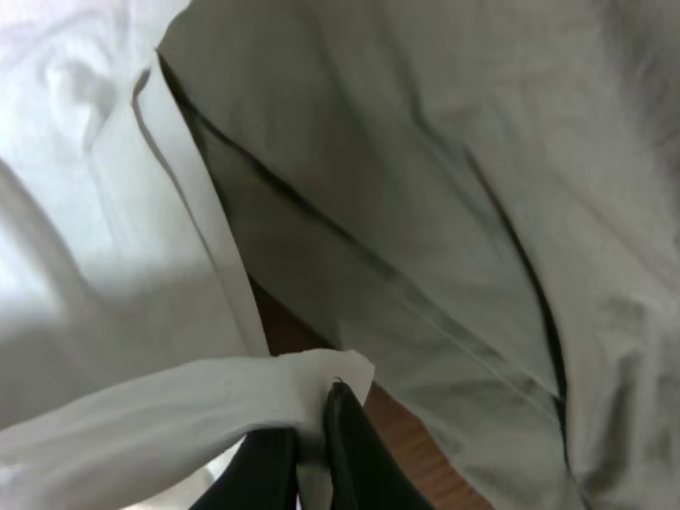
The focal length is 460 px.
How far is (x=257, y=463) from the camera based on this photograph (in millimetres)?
62

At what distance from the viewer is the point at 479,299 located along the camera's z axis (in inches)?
6.92

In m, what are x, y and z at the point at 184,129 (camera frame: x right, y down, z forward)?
(-0.061, -0.049, 0.175)

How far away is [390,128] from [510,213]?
0.185ft

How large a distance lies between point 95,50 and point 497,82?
0.166 m

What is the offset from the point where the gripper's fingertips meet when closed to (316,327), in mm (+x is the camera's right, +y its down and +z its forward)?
(-3, -7, 76)

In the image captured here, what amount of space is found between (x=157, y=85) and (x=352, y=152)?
0.268ft

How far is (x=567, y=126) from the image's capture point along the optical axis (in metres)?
0.197

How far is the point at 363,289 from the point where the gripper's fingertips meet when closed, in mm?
84

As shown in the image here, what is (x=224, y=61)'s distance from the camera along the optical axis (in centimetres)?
18.2

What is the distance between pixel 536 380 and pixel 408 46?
14.2 centimetres

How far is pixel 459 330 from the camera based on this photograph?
17.6 cm

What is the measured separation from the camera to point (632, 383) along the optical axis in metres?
0.174

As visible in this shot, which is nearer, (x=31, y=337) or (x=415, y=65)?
(x=31, y=337)

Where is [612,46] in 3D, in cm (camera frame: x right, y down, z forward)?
(12.1, -9.3, 21.1)

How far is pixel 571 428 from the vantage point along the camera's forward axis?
171 millimetres

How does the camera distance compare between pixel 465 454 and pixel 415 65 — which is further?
pixel 415 65

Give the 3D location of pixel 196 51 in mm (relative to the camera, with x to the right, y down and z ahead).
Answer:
(-59, -83, 183)

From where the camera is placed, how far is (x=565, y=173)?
0.189 m

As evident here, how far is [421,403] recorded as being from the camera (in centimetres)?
16.9

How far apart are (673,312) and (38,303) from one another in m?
0.240

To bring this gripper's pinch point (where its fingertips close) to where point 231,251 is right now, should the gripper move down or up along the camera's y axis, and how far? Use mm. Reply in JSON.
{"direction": "up", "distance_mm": 36}

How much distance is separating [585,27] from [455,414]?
17.9 cm

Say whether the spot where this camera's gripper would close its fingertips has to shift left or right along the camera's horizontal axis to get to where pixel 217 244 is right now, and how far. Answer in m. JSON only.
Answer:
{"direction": "left", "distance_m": 0.039}
